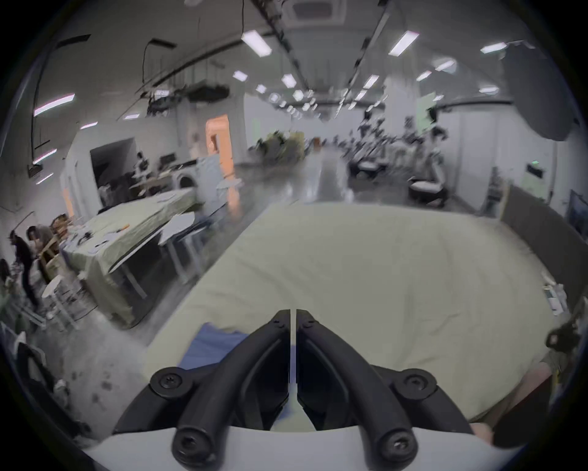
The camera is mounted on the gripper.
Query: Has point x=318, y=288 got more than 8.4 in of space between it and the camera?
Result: yes
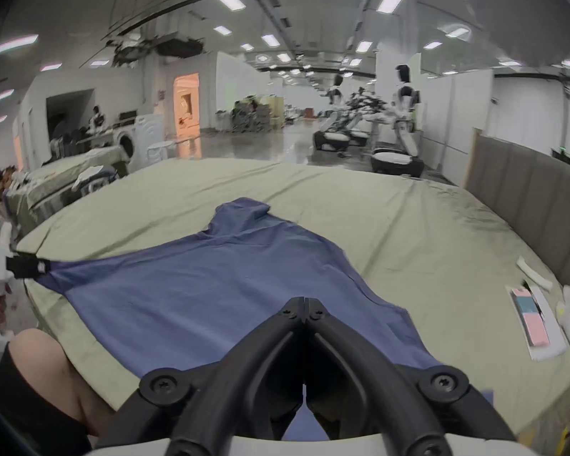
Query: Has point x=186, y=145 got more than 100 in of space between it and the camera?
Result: yes
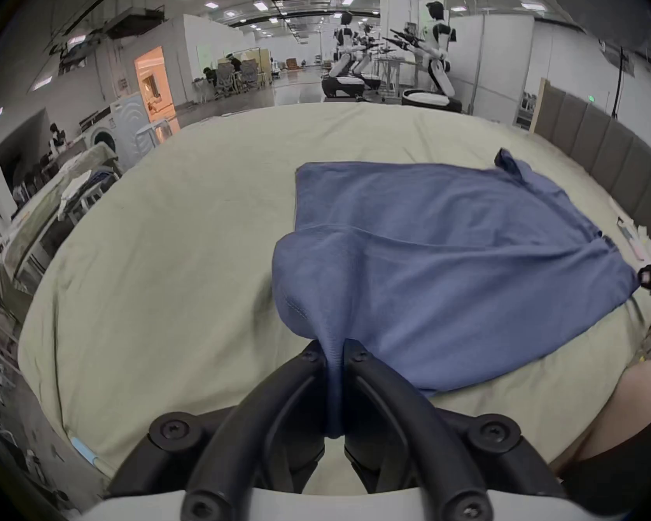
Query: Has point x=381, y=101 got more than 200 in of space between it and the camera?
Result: no
